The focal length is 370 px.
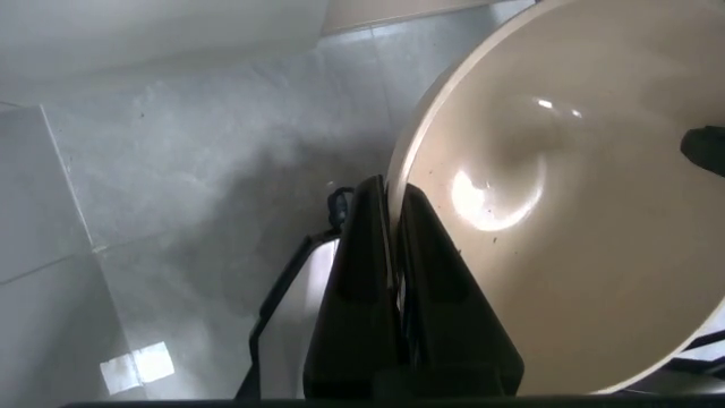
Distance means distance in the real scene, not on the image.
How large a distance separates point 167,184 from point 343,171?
0.307m

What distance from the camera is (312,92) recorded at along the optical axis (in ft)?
2.138

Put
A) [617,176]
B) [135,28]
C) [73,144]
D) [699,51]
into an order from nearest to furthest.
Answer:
1. [699,51]
2. [617,176]
3. [135,28]
4. [73,144]

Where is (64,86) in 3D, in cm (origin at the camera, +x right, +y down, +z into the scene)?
(-34.1, -13.9, 41.8)

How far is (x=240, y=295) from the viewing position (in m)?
0.695

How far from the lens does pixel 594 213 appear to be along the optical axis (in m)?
0.165

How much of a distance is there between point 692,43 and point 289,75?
595mm

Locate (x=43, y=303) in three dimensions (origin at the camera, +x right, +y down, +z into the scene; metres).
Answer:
(-0.441, 0.132, 0.506)

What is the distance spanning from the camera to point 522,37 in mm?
124

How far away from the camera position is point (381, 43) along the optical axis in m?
0.660

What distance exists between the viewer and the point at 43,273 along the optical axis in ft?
1.698

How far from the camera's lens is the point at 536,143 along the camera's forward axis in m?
0.164

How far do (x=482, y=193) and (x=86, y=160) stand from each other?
663 mm

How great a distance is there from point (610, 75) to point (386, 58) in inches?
22.47

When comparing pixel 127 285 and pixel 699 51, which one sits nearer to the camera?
pixel 699 51

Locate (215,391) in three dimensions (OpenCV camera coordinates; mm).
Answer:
(-291, 366, 730)

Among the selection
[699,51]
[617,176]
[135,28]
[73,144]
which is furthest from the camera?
[73,144]

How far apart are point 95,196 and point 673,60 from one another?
73.1cm

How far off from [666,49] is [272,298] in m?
0.452

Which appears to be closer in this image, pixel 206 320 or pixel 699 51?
pixel 699 51

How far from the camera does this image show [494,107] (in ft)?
0.496

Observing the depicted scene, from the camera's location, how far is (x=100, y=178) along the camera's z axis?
0.604 meters

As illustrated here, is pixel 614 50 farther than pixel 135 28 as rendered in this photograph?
No
